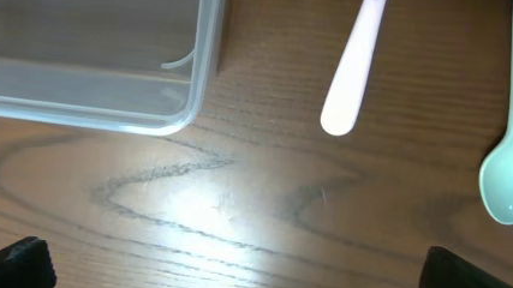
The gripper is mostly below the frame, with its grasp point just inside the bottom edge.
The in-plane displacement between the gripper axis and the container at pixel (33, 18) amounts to 0.14 meters to the left and 0.03 meters up.
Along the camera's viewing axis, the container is 0.27 meters out.
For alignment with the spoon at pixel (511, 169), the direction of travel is right.
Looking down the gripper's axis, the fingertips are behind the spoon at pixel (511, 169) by 0.13 meters.
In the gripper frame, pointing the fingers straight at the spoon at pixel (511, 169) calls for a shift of 0.17 meters to the right and 0.05 meters down.
